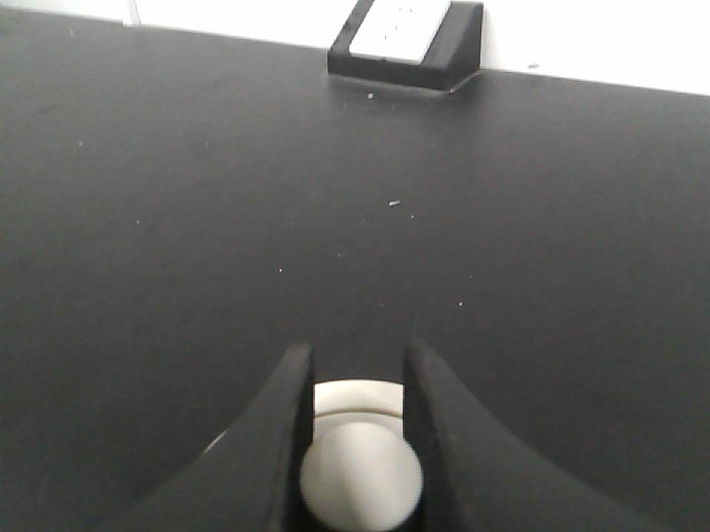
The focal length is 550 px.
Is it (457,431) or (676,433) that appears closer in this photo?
(457,431)

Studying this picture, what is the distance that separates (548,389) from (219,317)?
16.7 cm

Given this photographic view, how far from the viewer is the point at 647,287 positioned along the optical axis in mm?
298

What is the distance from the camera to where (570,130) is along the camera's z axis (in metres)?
0.47

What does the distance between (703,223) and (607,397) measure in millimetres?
172

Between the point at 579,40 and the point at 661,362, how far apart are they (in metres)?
0.41

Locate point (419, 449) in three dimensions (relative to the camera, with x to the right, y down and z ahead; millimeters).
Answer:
(11, 34, 93)

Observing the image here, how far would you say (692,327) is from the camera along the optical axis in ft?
0.89

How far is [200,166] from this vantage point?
1.466ft

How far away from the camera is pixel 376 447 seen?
0.09m

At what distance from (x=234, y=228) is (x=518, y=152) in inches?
9.14

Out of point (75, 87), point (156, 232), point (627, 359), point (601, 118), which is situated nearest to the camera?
point (627, 359)

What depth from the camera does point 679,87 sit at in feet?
1.72

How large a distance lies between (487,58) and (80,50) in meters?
0.55

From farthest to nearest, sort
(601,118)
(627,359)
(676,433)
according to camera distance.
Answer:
1. (601,118)
2. (627,359)
3. (676,433)

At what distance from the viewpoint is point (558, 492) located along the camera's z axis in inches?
2.63

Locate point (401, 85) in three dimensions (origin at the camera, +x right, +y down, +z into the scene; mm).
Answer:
(49, -170, 577)

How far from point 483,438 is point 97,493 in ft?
0.62

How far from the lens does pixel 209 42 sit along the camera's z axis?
77.0cm

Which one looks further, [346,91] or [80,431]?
[346,91]

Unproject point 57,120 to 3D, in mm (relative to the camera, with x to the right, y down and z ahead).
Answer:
(-294, -126, 548)

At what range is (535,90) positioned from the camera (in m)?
0.55

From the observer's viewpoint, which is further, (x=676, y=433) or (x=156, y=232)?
(x=156, y=232)
